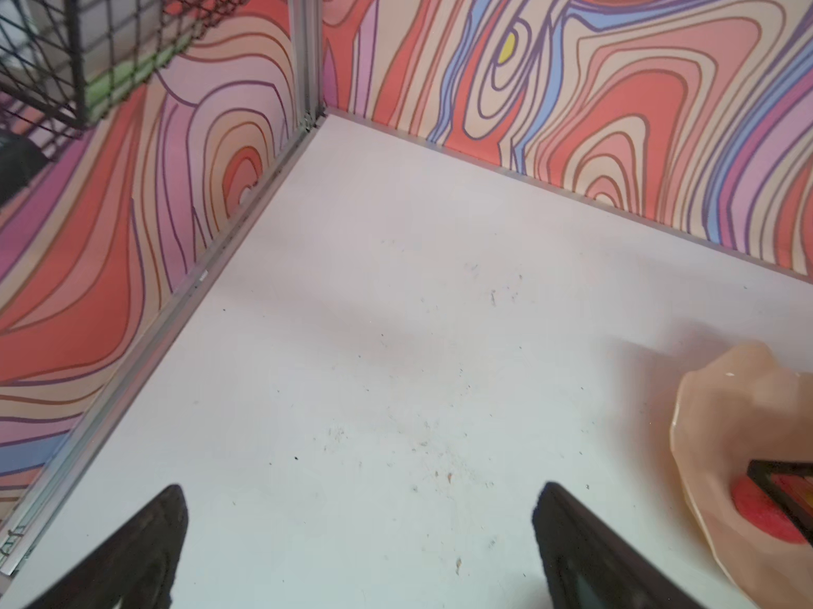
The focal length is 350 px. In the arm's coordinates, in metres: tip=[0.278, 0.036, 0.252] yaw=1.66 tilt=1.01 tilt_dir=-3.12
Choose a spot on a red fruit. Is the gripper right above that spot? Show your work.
Red fruit: pixel (757, 507)
Going straight down, the gripper lands at: (325, 526)
Error right in the image ≈ 0.388 m
Error up in the image ≈ 0.008 m
Image right, in the arm's axes = (cos(yaw), sin(yaw)) = (cos(1.66), sin(1.66)) = (-0.089, 0.996)
Image up, in the arm's axes = (-sin(yaw), cos(yaw)) = (-0.996, -0.089)
Move = error right · image right + error up · image up = 0.388 · (-0.089, 0.996) + 0.008 · (-0.996, -0.089) = (-0.042, 0.386) m
Target = tip + move = (0.278, 0.036) + (-0.042, 0.386) = (0.236, 0.422) m
Length of the move = √((-0.042)² + 0.386²) = 0.388 m
Lined up (within 0.02 m)? 0.388 ≥ 0.02, so no
